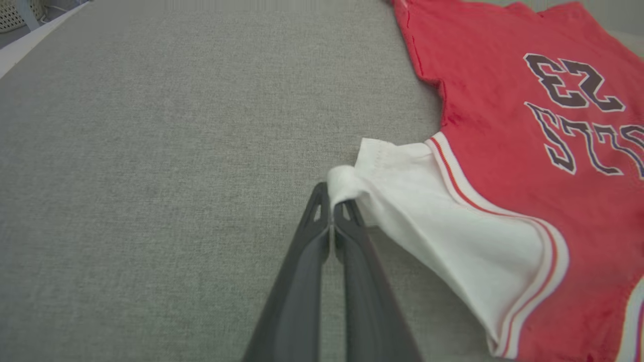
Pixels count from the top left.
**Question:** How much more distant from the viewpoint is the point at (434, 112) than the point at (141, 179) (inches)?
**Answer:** 1.8

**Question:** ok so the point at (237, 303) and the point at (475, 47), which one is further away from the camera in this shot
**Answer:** point at (475, 47)

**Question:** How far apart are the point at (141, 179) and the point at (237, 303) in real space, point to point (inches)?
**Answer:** 3.8

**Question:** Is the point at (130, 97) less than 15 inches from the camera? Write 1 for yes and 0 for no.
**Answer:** 1

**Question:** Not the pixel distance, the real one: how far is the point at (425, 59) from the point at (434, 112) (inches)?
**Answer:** 2.6

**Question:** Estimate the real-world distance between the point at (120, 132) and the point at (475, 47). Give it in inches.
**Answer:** 12.9

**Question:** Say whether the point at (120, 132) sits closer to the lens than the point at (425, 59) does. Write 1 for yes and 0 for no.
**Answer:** 1

